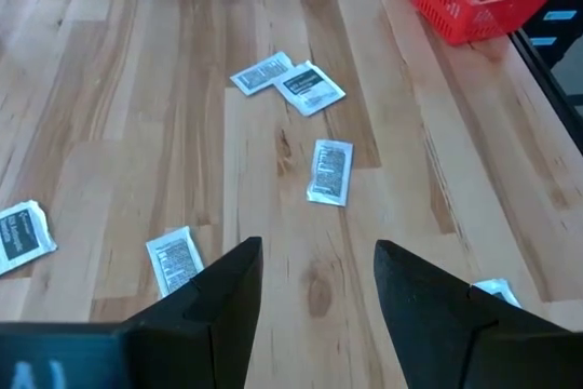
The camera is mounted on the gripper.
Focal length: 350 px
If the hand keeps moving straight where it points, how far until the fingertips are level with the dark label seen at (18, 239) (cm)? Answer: Roughly 12.9 centimetres
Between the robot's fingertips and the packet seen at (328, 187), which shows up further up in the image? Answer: The packet seen at (328, 187)
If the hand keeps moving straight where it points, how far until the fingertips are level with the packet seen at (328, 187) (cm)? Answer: Roughly 17.1 centimetres
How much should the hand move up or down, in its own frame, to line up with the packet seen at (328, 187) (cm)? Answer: Down 3.3 centimetres
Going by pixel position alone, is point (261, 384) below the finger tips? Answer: Yes
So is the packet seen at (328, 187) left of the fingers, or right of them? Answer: Right
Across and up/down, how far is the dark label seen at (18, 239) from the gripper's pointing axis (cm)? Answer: Left 21.1 centimetres and down 5.9 centimetres
